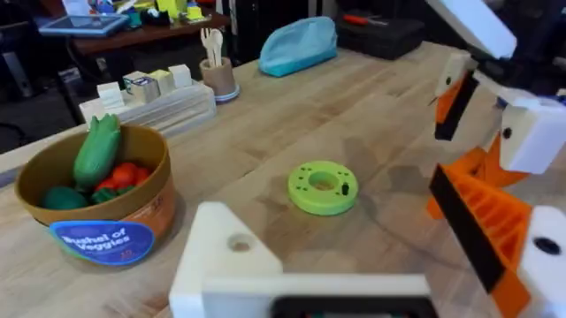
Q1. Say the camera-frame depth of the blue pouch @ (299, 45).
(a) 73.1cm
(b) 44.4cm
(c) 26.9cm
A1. a

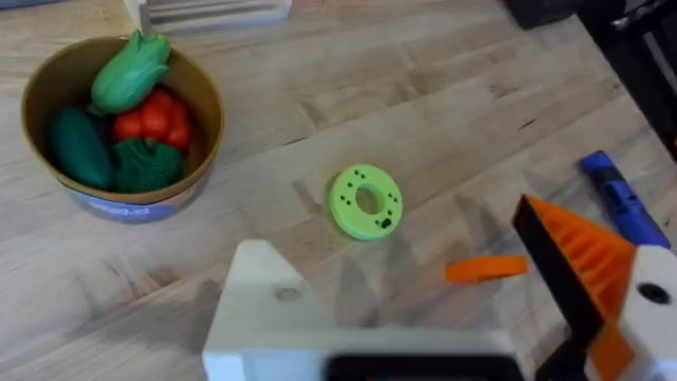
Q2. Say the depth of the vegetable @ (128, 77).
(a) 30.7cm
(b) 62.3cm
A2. a

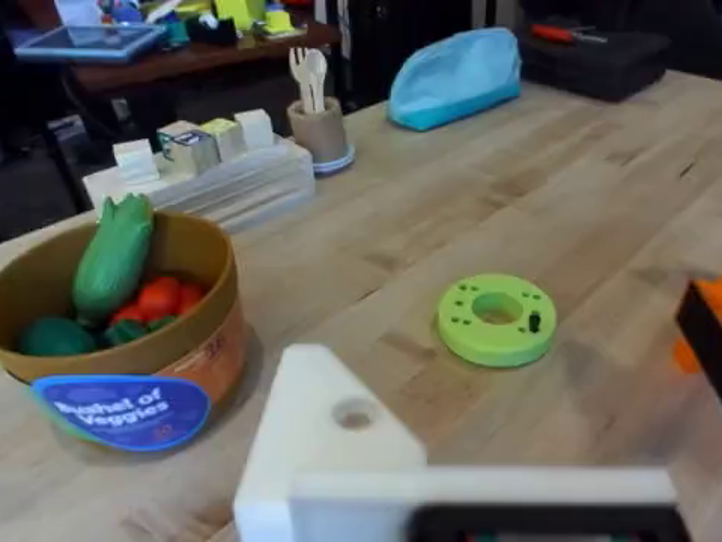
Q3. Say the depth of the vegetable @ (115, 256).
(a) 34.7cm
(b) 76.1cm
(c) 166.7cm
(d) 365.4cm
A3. a

